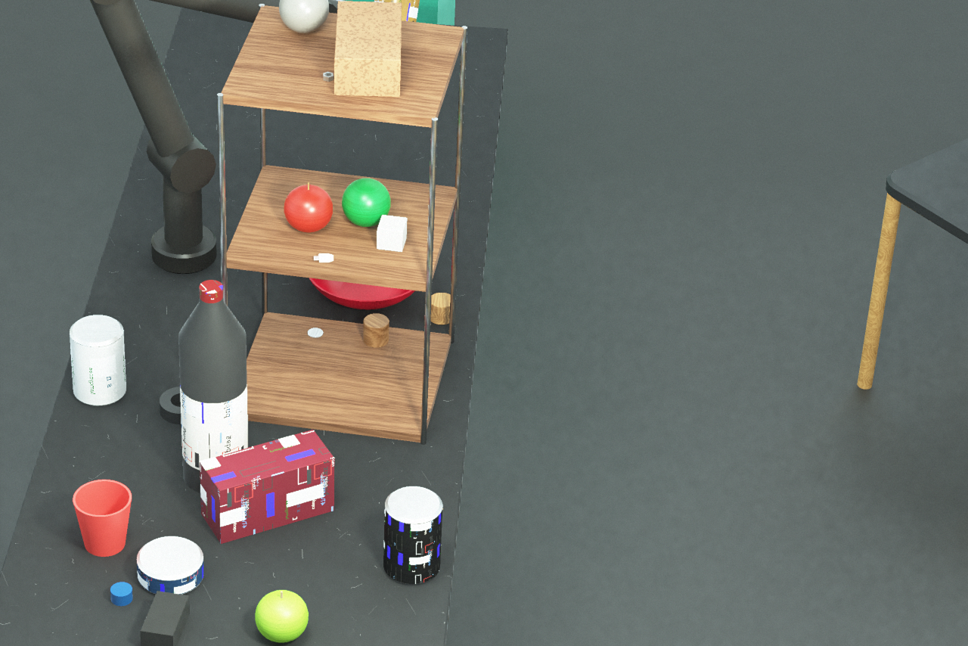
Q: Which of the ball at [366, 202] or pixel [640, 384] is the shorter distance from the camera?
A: The ball at [366, 202], I think.
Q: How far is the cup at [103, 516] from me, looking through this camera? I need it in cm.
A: 329 cm or so.
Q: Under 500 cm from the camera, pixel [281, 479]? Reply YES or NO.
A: YES
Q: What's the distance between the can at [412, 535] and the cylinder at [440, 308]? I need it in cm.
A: Roughly 59 cm in a straight line.
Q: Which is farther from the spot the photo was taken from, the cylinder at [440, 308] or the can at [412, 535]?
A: The cylinder.
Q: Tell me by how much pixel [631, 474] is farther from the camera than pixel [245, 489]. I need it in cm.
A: 128 cm farther.
